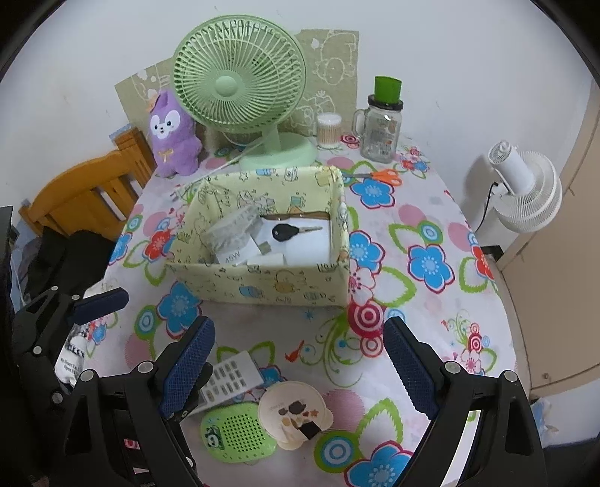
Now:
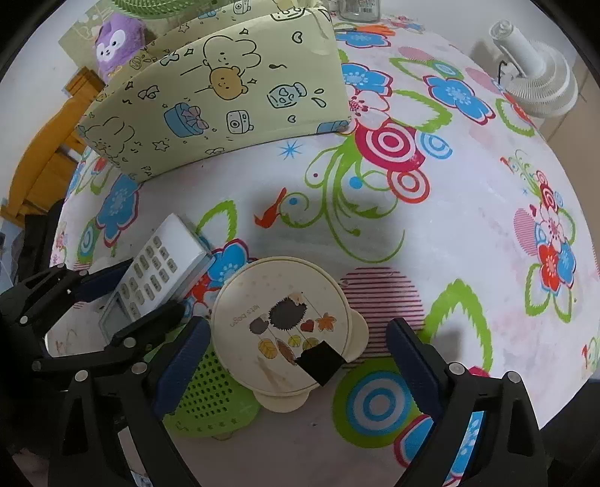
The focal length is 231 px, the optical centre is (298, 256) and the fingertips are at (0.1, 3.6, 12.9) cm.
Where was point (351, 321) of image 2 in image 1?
[326, 414]
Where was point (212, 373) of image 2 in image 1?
[254, 429]
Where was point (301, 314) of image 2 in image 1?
[303, 408]
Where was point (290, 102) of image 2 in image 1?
[315, 298]
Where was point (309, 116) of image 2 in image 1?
[324, 303]
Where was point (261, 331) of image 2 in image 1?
[284, 414]
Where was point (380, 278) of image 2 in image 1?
[344, 395]
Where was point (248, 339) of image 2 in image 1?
[277, 417]
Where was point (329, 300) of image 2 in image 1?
[317, 404]
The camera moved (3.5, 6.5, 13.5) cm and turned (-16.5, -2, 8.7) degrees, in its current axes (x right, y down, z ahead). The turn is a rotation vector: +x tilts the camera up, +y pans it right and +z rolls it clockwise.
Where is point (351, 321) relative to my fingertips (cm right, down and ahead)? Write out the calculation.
Same point in image 1: (326, 414)
Lens distortion: too large to triangulate
Estimated depth ≈ 11.0 cm
Right of the camera ≈ 2.7 cm
Down from the camera ≈ 3.3 cm
Offset = (right, down, depth) - fingertips = (2.7, 3.3, 11.0) - (0.1, 3.6, 12.9) = (2.6, -0.3, -1.9) cm
Would the fingertips close on that exact spot? maybe
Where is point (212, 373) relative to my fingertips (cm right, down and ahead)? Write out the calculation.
Same point in image 1: (254, 429)
Lens distortion: too large to triangulate
Estimated depth ≈ 11.5 cm
Right of the camera ≈ -5.0 cm
Down from the camera ≈ 6.8 cm
Offset = (right, down, depth) - fingertips = (-5.0, 6.8, 11.5) - (0.1, 3.6, 12.9) = (-5.1, 3.2, -1.4) cm
Would the fingertips close on that exact spot? no
